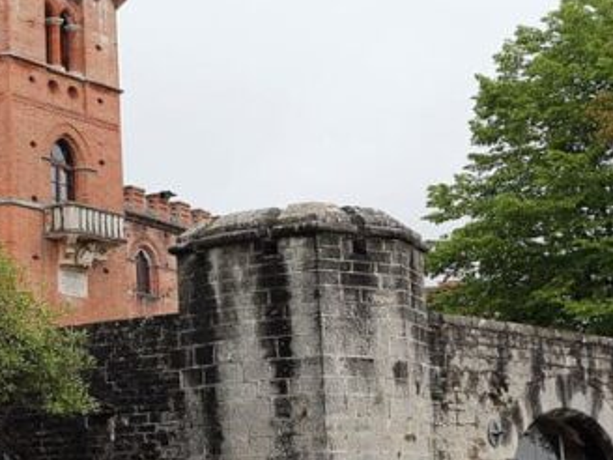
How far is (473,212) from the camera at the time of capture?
103 ft

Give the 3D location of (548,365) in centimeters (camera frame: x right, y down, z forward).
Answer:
(298, 169, 1917)

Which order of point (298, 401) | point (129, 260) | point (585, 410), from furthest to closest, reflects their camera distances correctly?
point (129, 260) > point (585, 410) > point (298, 401)

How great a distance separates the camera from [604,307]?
28.0 metres

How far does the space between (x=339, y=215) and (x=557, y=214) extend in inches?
556

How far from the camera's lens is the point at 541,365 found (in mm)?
19080

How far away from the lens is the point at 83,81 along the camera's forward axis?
41.1m

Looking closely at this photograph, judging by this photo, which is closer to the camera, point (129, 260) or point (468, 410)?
point (468, 410)

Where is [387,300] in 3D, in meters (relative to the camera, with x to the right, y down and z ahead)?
(0.88, 0.77, 16.76)

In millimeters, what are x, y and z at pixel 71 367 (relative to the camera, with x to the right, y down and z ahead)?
(-2667, 1570, 16818)

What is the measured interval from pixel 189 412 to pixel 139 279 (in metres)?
28.6

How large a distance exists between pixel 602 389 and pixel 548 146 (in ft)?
39.8

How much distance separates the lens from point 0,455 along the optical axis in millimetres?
18219

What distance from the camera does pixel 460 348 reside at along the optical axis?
58.9 feet

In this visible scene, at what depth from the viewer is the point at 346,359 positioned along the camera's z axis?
16224 millimetres

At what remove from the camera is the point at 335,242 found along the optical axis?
16407 millimetres

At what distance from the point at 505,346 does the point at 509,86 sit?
46.8 ft

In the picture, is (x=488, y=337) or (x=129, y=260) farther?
(x=129, y=260)

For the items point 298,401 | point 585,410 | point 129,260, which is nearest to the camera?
point 298,401

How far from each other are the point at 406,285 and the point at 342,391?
5.33 feet

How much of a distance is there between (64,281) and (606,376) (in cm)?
2141

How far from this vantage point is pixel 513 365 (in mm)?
18632
